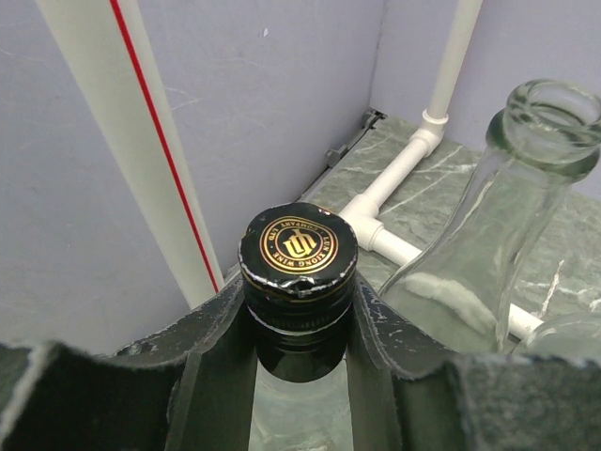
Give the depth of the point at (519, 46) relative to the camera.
43 centimetres

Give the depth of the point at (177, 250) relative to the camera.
20 centimetres

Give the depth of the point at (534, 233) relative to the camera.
15 centimetres

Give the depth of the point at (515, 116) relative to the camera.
11 centimetres

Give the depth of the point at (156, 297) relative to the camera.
36 centimetres

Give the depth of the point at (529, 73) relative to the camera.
44 centimetres

